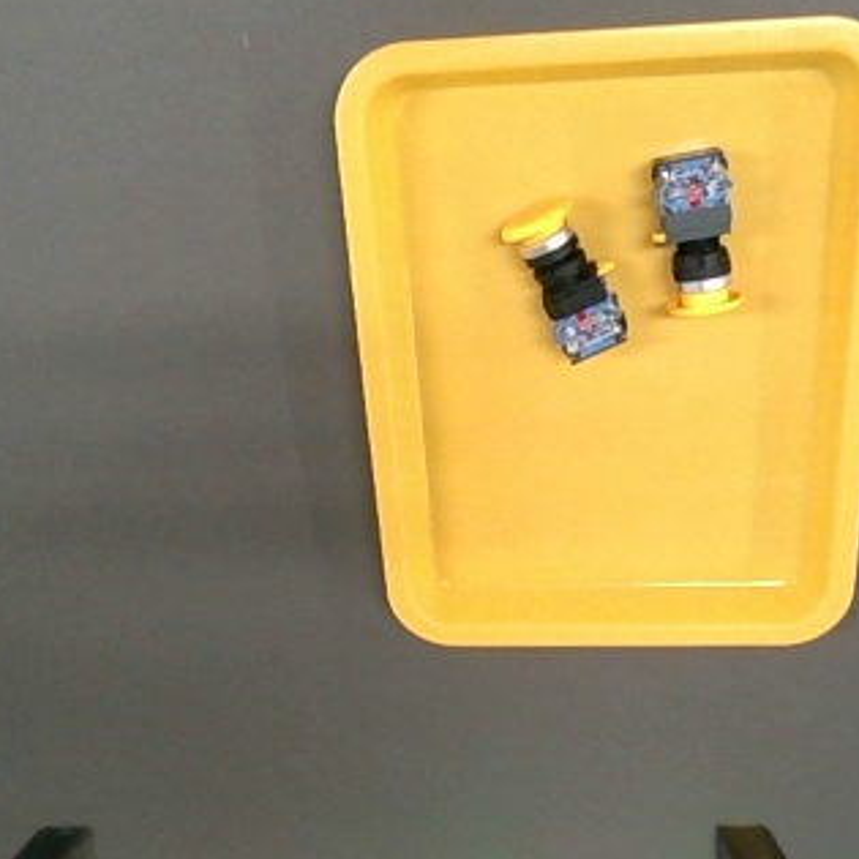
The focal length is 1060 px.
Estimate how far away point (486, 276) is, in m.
0.565
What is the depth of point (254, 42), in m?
0.529
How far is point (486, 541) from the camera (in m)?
0.632
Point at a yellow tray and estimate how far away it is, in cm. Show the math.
Pixel: (661, 489)
Endpoints: (614, 32), (649, 641)
Size in the image = sqrt((649 - 614)^2 + (641 - 32)^2) = 610 px
Physical size ≈ 33.4 cm
Distance from the camera = focal length * physical size / size in the image = 1060 * 33.4 / 610 = 58.0 cm
